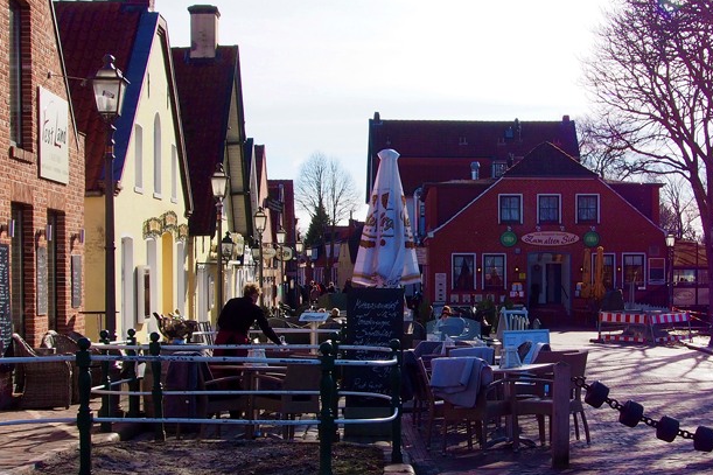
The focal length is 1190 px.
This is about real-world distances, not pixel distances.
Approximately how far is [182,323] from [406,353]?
653cm

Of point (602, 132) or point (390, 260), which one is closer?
point (390, 260)

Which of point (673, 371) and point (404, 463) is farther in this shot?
point (673, 371)

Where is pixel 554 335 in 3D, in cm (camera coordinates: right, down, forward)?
(664, 328, 3953)

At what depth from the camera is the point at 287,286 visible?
59281 mm

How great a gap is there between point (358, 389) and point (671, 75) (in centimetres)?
2154

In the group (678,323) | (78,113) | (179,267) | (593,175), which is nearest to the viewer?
(78,113)

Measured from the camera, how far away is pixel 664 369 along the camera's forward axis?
23255 mm

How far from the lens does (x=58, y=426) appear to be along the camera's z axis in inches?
505

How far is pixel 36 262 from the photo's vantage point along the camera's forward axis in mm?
16394

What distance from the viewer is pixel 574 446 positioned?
1161 centimetres

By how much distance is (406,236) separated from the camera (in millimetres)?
17964

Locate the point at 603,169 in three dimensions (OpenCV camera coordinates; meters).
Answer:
(10.68, -2.94, 51.05)

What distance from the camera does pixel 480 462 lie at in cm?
1060

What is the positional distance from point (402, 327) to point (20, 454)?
498 centimetres

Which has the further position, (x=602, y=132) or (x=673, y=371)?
(x=602, y=132)

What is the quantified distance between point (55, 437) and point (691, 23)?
44.7 ft

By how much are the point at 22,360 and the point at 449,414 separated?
4.18 metres

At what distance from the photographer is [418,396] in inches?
557

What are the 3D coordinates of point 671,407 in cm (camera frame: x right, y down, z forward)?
(414, 224, 1532)

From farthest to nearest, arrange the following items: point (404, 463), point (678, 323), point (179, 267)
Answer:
point (678, 323), point (179, 267), point (404, 463)

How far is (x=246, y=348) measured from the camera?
464 inches

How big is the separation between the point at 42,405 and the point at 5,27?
15.4ft
